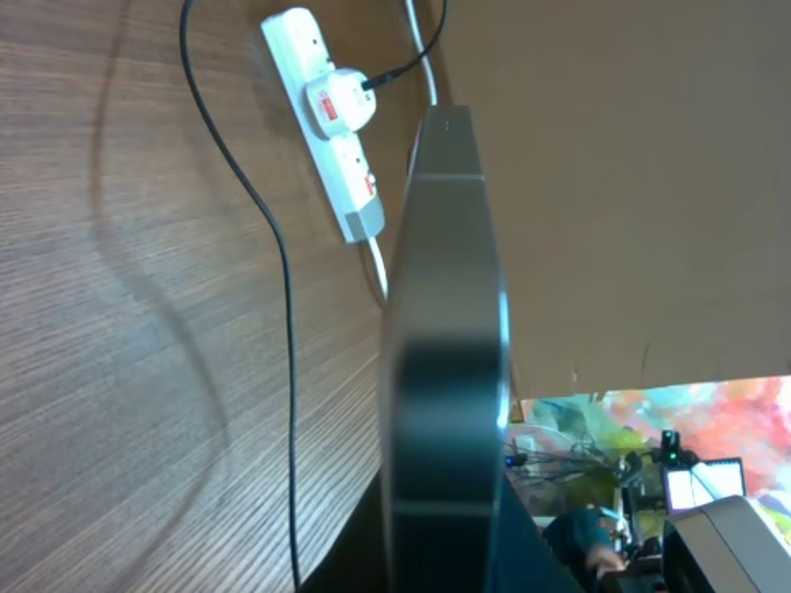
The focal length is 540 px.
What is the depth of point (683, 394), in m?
2.379
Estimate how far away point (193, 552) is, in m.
0.315
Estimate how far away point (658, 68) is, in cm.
73.5
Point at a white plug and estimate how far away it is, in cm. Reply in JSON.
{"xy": [341, 101], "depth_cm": 43.5}
